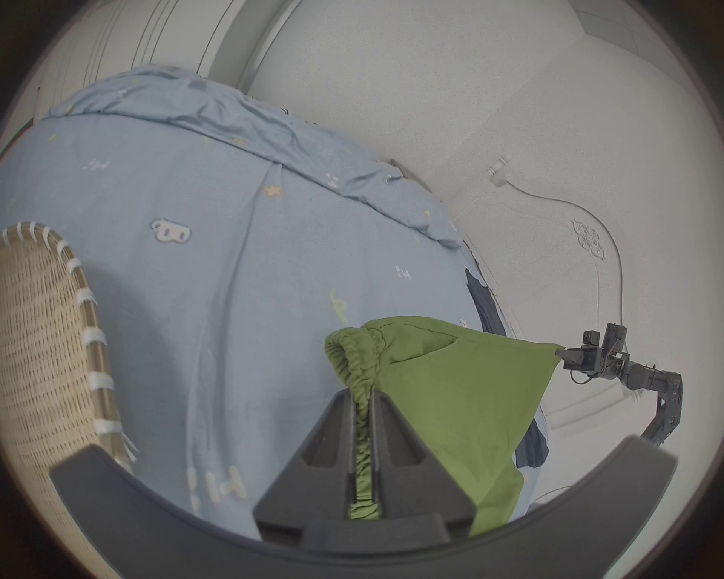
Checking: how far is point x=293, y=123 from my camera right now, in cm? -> 44.7
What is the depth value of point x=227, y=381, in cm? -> 13.4
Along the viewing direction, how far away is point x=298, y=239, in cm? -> 27.8
